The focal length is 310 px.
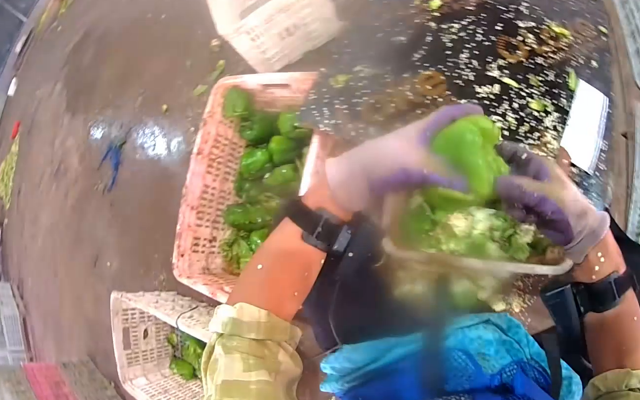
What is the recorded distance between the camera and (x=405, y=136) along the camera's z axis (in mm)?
278

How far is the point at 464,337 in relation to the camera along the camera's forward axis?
0.349 metres

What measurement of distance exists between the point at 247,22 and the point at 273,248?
2.596 feet

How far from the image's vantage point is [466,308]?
2.237ft

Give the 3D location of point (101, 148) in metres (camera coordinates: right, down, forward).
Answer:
(-1.174, -0.239, 1.273)

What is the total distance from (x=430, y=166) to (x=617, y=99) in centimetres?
89.2

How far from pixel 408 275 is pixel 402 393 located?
0.482 m

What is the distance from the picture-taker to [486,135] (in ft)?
0.831

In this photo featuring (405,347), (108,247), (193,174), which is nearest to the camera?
(405,347)

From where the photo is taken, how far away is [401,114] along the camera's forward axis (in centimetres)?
51.3

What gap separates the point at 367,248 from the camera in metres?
0.317

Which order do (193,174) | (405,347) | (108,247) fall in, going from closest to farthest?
(405,347)
(193,174)
(108,247)

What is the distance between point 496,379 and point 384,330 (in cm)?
23.2

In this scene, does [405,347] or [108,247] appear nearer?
[405,347]

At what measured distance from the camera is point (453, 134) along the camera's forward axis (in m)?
0.259

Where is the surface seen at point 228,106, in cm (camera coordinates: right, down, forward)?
(-25.2, -23.8, 75.6)

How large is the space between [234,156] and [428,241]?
584 mm

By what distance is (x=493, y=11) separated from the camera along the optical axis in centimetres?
48.7

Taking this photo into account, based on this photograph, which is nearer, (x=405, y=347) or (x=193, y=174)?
(x=405, y=347)

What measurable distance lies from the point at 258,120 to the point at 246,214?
253 millimetres

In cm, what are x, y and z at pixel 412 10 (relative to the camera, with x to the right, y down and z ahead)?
(18.1, -41.2, 54.3)

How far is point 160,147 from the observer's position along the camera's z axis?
3.733ft
